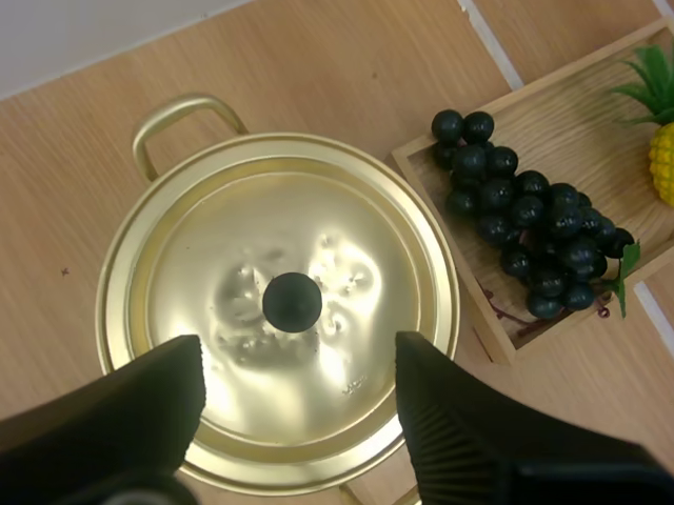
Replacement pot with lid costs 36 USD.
Q: Determine whether the spot at <90, 172> is positioned at a distance of less than 35 cm from the camera.
A: Yes
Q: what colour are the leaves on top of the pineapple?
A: green
Q: Checking: how far is the black knob at <291, 301> from my camera right now in cm?
A: 17.0 cm
Q: Depth-wise, which is further back, the spot at <37, 190> or the spot at <476, 75>?
A: The spot at <476, 75>
Q: Find the depth of the spot at <315, 106>. Answer in cm.
A: 28.9 cm
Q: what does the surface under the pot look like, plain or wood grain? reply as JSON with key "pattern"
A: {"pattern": "wood grain"}
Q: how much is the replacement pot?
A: 36 USD
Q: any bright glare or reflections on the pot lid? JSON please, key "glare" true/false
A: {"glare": true}
